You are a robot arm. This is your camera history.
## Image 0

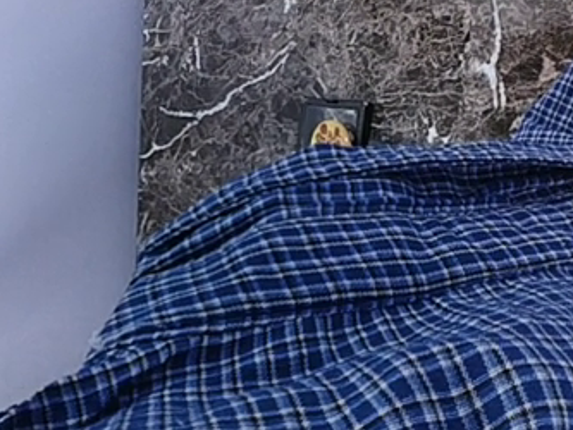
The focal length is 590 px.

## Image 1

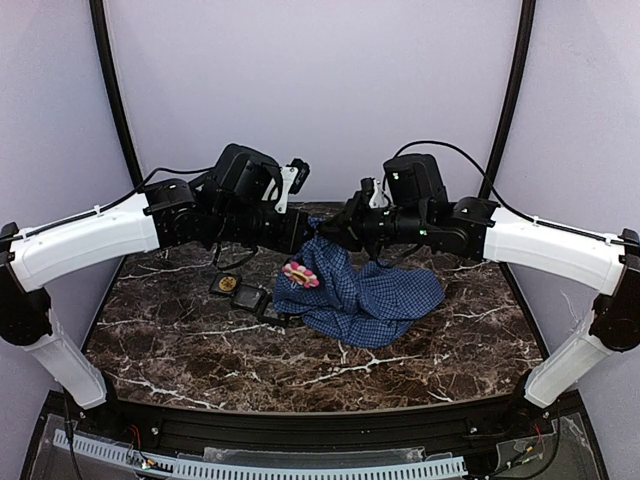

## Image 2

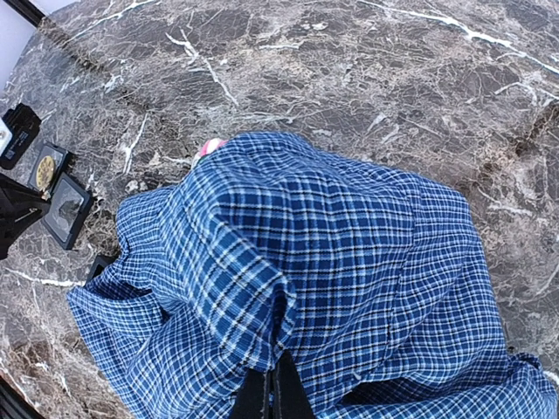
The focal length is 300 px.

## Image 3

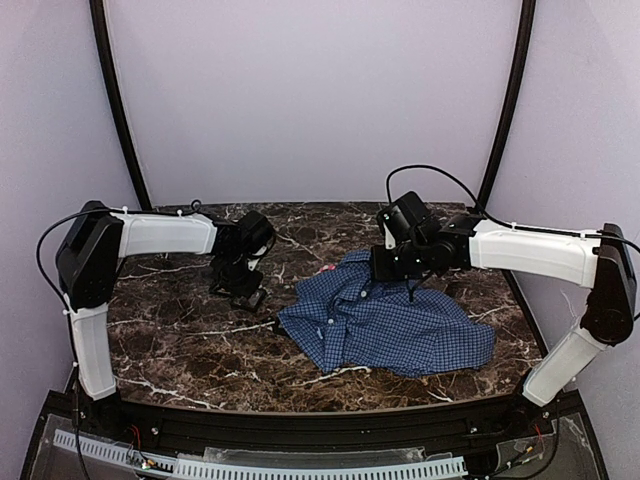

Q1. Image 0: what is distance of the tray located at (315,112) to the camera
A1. approx. 45.4 centimeters

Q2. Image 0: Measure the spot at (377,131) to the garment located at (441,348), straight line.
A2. approx. 31.8 centimeters

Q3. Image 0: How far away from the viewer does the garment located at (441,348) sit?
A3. approx. 11.3 centimeters

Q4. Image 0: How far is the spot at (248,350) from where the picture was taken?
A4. approx. 12.1 centimeters

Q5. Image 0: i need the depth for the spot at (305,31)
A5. approx. 47.8 centimeters

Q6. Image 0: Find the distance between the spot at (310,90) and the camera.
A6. approx. 47.2 centimeters

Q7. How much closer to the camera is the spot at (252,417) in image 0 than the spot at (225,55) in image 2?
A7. 19.5 centimeters

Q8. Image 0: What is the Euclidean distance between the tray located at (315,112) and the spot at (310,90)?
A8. approx. 2.8 centimeters

